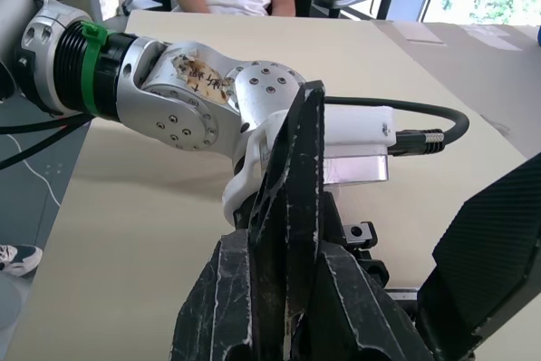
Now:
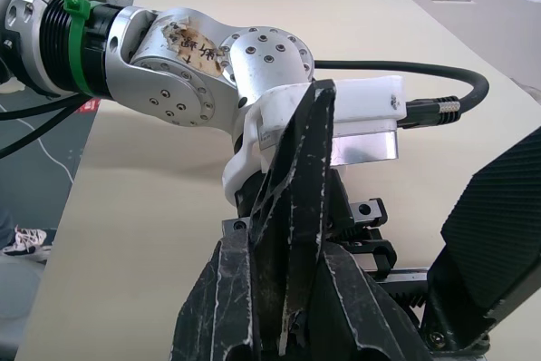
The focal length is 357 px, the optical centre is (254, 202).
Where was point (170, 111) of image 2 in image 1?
[175, 135]
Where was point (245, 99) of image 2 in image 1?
[247, 124]
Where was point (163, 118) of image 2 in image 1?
[167, 142]
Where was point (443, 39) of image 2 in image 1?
[423, 80]
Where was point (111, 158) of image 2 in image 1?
[109, 173]
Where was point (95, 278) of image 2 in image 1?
[94, 291]
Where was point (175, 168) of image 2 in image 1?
[174, 186]
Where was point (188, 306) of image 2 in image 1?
on the gripper
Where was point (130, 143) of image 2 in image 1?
[128, 160]
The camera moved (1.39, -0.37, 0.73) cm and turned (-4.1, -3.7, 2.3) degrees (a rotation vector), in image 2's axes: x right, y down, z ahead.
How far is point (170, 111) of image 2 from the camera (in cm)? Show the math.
In image 1: (175, 135)
Lens distortion: small
Corrected for the turn = (175, 135) rotated by (4.1, 3.7, -2.3) degrees = (195, 112)
Parallax in x = 195 - 170 = 25 px
Pixels from centre = 195 - 254 = -59 px
Depth = (focal length * move right - pixels from centre * move ahead) / parallax = (357 * 1.39 - (-59) * 0.73) / 25 = (496.23 - (-43.07)) / 25 = 539.3 / 25 = 21.6 cm
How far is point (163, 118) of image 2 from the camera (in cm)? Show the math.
In image 1: (167, 142)
Lens distortion: small
Corrected for the turn = (167, 142) rotated by (4.1, 3.7, -2.3) degrees = (187, 119)
Parallax in x = 187 - 163 = 24 px
Pixels from centre = 187 - 254 = -67 px
Depth = (focal length * move right - pixels from centre * move ahead) / parallax = (357 * 1.39 - (-67) * 0.73) / 24 = (496.23 - (-48.91)) / 24 = 545.14 / 24 = 22.7 cm
